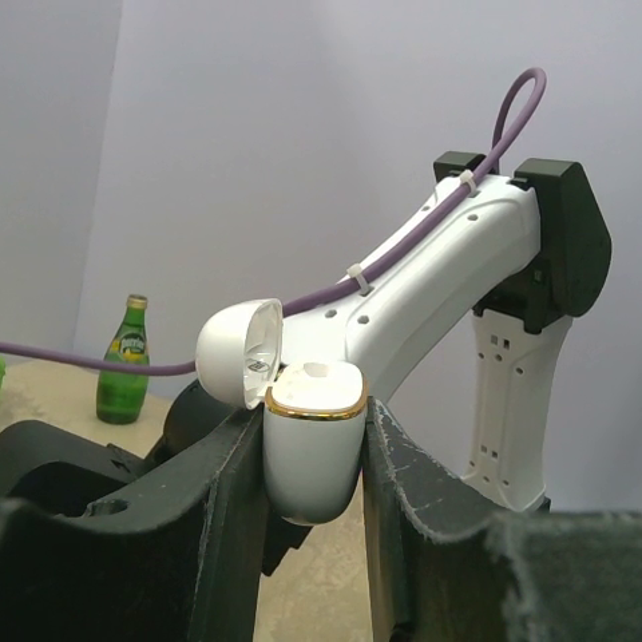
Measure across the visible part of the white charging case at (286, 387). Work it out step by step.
Real span ≈ 4.9 cm
Opposite edges: (238, 305), (351, 497)
Span in pixels = sqrt((351 - 238)^2 + (497 - 305)^2) = 223 px
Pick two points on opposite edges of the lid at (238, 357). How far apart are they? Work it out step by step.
Real span ≈ 2.3 cm
Opposite edges: (238, 304), (238, 407)
Span in pixels = 407 - 304 = 103 px
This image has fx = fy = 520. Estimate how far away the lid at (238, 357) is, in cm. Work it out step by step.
Distance from the camera = focal length * real span / span in pixels = 520 * 2.3 / 103 = 11.6 cm
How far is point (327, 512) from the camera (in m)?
0.109
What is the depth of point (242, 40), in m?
0.818
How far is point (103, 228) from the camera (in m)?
0.935
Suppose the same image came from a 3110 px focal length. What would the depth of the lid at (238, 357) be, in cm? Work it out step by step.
Distance from the camera = focal length * real span / span in pixels = 3110 * 2.3 / 103 = 69.4 cm
